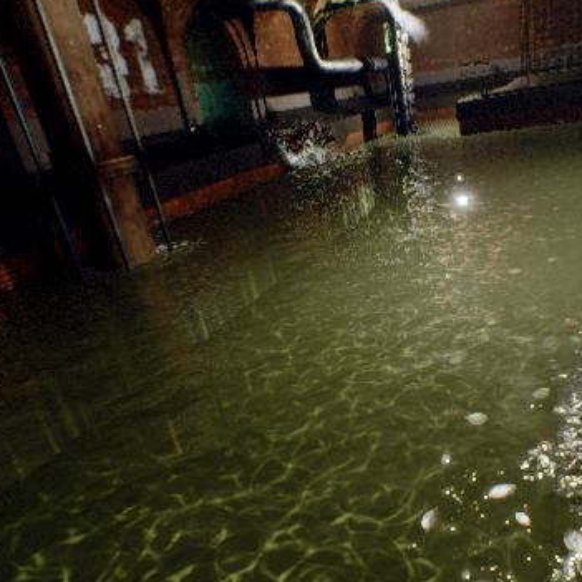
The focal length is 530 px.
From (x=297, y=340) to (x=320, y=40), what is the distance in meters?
17.6

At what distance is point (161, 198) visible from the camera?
12.9 metres

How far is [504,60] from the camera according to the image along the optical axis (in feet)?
96.9

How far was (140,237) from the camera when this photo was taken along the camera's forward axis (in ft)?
31.5

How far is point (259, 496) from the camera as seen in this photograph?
9494 mm

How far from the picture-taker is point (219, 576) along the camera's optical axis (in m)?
7.83

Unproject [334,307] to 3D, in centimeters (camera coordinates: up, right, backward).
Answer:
(-55, 145, -1654)

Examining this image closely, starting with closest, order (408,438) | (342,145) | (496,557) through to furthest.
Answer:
1. (496,557)
2. (408,438)
3. (342,145)

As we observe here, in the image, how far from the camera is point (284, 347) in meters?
14.4

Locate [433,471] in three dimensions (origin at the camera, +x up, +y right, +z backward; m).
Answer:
(-3.18, 2.53, -8.86)

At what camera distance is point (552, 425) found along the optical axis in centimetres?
859

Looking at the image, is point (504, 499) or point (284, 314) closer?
point (504, 499)

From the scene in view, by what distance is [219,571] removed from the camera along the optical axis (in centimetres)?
790

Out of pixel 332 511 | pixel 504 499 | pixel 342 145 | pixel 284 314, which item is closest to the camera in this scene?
pixel 504 499

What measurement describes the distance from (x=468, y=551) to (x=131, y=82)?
14.2 meters

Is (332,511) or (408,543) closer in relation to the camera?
(408,543)

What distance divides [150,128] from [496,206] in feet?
43.8

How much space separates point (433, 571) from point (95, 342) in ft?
26.0

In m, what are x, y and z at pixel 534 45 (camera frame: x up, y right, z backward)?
(9.69, 9.73, -20.28)

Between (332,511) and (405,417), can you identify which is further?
(405,417)

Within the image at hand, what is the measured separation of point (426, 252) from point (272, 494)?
13310mm

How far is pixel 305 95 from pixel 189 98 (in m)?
8.71

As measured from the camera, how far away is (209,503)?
31.0ft
